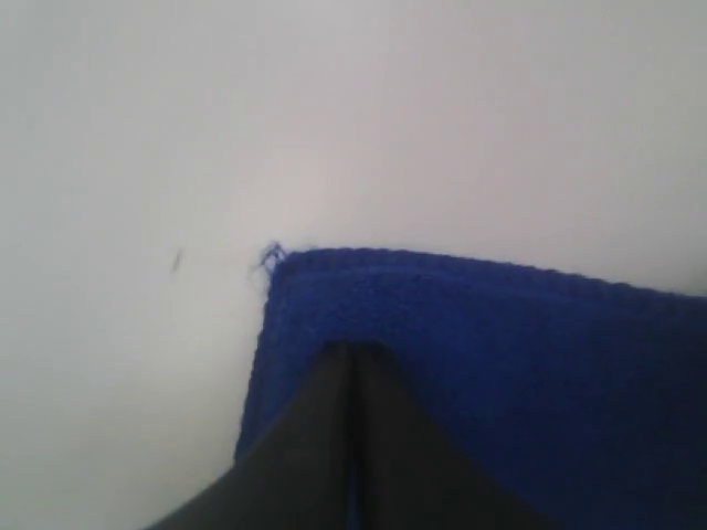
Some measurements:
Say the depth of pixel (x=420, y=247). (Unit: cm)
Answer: 11.8
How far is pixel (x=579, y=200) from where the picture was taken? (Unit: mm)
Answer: 112
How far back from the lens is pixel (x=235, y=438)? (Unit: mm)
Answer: 121
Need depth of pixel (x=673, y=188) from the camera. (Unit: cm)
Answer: 10.9
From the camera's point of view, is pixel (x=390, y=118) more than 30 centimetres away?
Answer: no
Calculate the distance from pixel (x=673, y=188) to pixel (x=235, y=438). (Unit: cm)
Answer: 10.5
